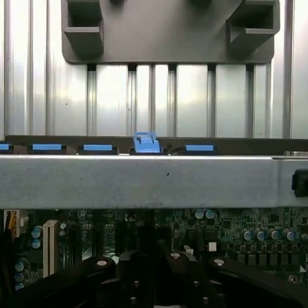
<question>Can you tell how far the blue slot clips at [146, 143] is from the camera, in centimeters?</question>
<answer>11.6</answer>
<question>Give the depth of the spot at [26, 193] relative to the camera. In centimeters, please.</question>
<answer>7.6</answer>
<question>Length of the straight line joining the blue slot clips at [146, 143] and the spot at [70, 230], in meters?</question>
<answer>0.147</answer>
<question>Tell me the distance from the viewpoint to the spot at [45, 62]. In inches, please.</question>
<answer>9.4</answer>
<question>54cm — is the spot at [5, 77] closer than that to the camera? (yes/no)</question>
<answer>Yes.</answer>
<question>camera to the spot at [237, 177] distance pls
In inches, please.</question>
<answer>3.3</answer>
